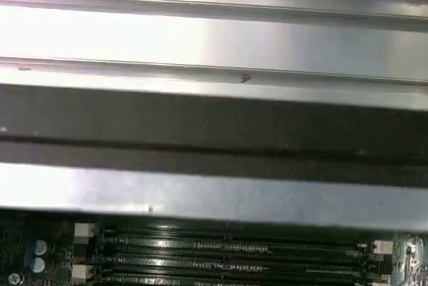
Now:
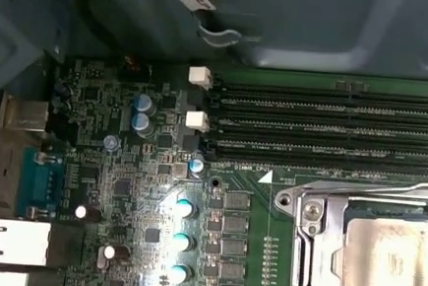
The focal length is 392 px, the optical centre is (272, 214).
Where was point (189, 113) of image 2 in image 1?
[74, 267]
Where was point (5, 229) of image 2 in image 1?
out of view
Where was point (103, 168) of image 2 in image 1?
out of view
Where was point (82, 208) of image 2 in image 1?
out of view
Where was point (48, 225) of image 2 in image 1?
out of view
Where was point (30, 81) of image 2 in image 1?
out of view
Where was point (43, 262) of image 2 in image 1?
out of view
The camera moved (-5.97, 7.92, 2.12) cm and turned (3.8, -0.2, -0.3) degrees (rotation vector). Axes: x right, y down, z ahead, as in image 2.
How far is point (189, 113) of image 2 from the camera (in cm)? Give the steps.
Same point in image 1: (74, 267)
Lens distortion: small
Without the rotation = (74, 267) rotated by (-3.8, 0.2, 0.3) degrees = (73, 293)
Parallax in y = 293 − 113 = 180 px
Pixels from centre = 293 − 214 = 79 px
Depth = (focal length × move down − pixels from centre × move ahead) ÷ parallax = (392 × 7.92 − 79 × 2.12) ÷ 180 = (3104.64 − 167.48) ÷ 180 = 2937.16 ÷ 180 = 16.3 cm
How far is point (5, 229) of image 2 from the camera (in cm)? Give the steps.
Same point in image 1: out of view, so can't triangulate
Depth ≈ 14.6 cm
